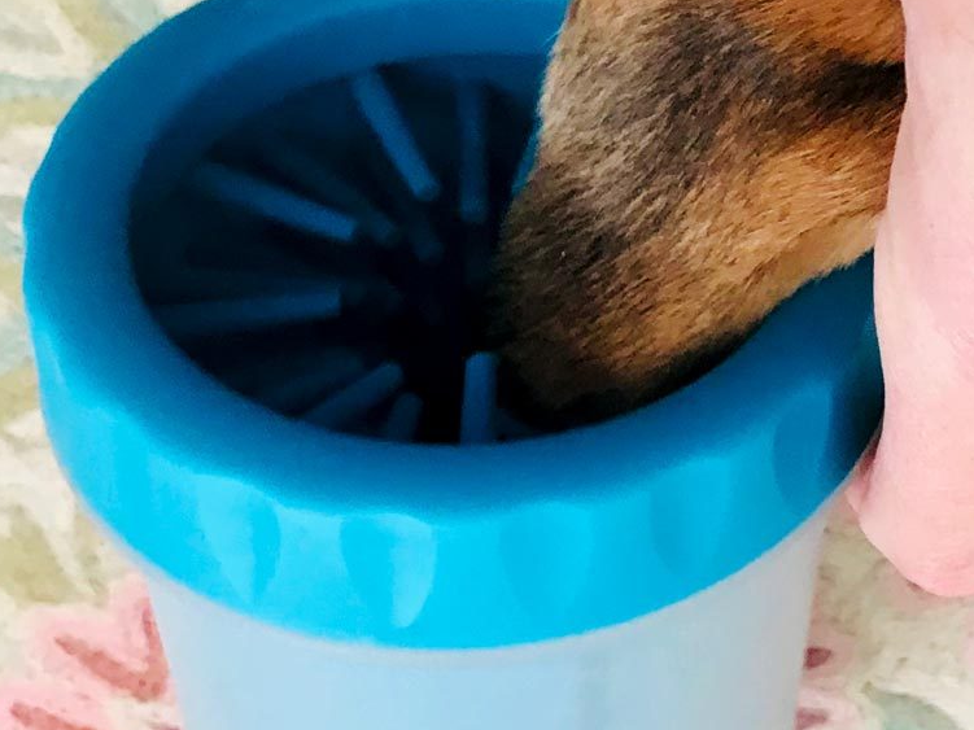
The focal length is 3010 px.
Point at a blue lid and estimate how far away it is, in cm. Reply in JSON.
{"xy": [256, 318], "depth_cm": 32.9}
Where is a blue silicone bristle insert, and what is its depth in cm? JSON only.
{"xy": [349, 252], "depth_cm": 35.4}
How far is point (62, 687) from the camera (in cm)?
43.1
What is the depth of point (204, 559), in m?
0.304
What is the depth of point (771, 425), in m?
0.310
